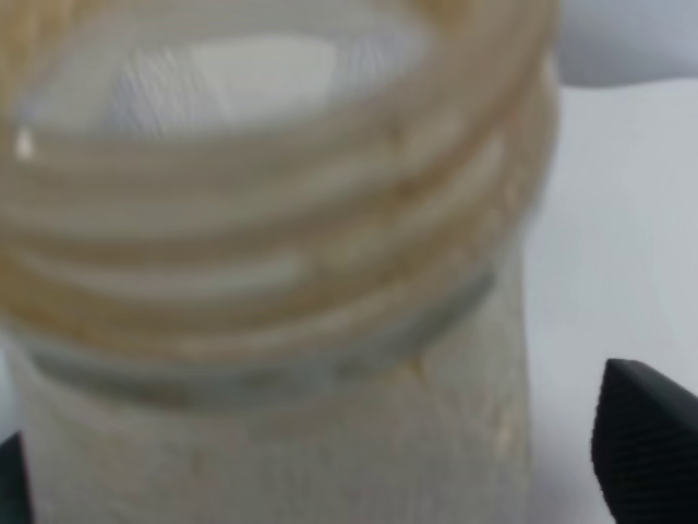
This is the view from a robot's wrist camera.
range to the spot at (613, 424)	107 mm
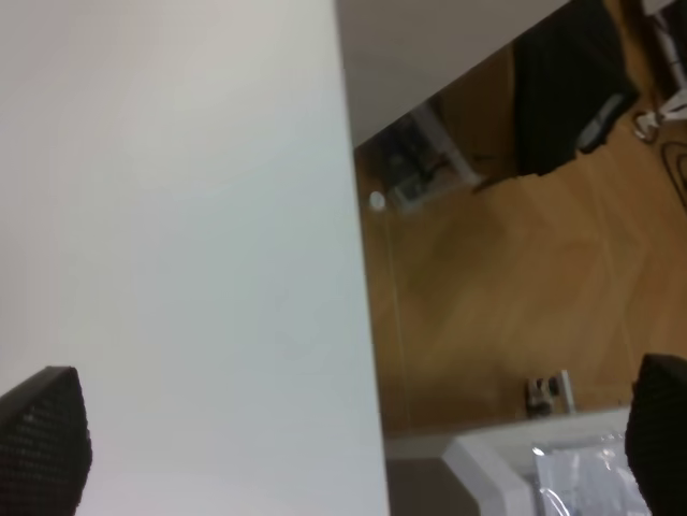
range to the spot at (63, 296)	272 mm
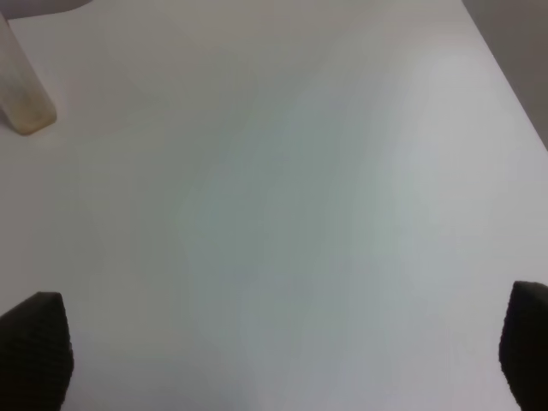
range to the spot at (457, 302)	411 mm
